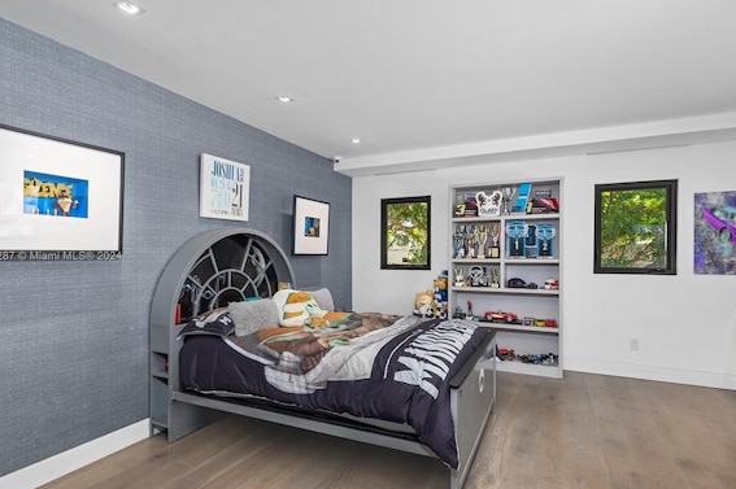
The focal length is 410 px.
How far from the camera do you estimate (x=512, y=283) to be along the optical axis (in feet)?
15.2

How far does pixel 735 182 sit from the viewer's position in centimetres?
396

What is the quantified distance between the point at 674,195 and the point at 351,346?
3.79m

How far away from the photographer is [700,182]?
407 centimetres

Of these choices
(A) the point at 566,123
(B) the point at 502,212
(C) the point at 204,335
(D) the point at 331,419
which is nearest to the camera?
(D) the point at 331,419

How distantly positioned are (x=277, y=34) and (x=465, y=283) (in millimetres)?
3389

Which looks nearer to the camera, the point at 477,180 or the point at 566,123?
the point at 566,123

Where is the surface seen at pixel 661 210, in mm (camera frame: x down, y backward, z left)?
(-345, -4230, -3028)

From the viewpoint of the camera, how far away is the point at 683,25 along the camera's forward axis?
7.30 ft

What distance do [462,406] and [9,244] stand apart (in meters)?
2.54

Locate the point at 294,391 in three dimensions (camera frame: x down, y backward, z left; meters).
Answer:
(0.88, -2.43, 0.44)

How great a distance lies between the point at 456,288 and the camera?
15.6 feet

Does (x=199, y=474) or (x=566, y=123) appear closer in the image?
(x=199, y=474)

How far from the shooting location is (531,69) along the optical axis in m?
2.77

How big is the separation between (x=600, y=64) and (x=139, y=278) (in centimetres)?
340

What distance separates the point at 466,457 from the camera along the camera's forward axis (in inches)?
86.9

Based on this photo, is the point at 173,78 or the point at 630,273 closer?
the point at 173,78

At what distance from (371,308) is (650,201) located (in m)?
3.43

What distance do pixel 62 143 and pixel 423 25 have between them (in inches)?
84.8

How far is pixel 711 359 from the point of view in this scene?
3994mm

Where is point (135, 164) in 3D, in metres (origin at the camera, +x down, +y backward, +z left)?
(-0.55, -2.86, 1.60)

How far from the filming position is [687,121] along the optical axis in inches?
144

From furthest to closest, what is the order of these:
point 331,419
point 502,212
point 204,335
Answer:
point 502,212, point 204,335, point 331,419
